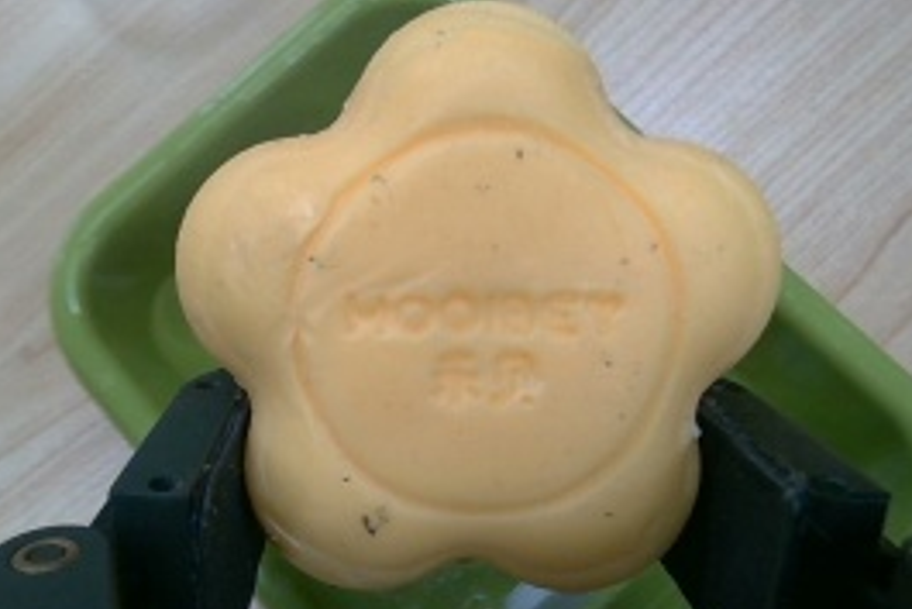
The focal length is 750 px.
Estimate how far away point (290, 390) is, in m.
0.066
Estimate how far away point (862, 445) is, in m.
0.112
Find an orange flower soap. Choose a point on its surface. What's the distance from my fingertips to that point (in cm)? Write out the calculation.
Where the fingertips would meet: pixel (449, 423), depth ≈ 11.2 cm
Orange flower soap: pixel (480, 270), depth ≈ 6.2 cm
Forward = object depth - fingertip depth = 6.2 - 11.2 = -5.0 cm
Right of the fingertips ≈ -0.2 cm
Down from the fingertips ≈ -1.4 cm
Distance = √(forward² + right² + down²) = √((-5.0)² + (-0.2)² + (-1.4)²) = 5.2 cm
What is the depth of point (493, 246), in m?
0.062
